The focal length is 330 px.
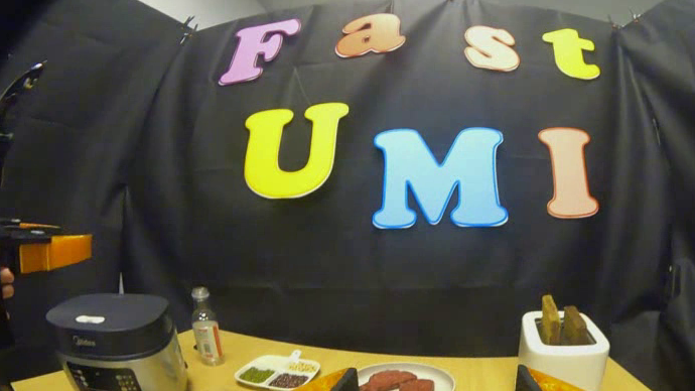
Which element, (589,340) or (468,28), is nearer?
(589,340)

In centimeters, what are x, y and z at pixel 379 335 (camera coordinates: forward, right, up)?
(76.0, 6.7, -40.6)

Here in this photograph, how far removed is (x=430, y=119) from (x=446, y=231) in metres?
0.355

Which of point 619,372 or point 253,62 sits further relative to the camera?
point 253,62

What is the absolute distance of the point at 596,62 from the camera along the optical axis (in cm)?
81.1

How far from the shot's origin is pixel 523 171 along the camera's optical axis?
768 mm

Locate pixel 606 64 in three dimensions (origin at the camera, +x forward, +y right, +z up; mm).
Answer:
(801, 870, 601)

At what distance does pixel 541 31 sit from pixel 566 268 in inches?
37.70

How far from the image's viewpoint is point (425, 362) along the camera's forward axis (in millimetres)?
621

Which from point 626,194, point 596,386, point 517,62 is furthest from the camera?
point 517,62

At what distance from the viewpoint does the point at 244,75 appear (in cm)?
98.9

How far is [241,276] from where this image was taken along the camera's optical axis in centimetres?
86.1

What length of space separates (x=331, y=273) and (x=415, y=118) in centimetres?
52.4

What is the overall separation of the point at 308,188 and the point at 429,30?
0.708m

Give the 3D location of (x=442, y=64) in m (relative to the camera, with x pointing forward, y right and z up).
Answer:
(0.893, 0.261, 0.466)

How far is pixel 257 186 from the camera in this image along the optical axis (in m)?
0.877

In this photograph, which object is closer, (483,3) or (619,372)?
(619,372)

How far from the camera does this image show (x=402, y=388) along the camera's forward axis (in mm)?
479

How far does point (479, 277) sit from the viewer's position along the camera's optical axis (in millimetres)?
732

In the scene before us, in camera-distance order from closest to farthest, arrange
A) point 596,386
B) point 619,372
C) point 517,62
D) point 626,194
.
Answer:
point 596,386, point 619,372, point 626,194, point 517,62

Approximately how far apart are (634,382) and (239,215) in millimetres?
1055

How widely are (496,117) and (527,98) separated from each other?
0.456 feet

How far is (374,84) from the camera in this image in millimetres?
908
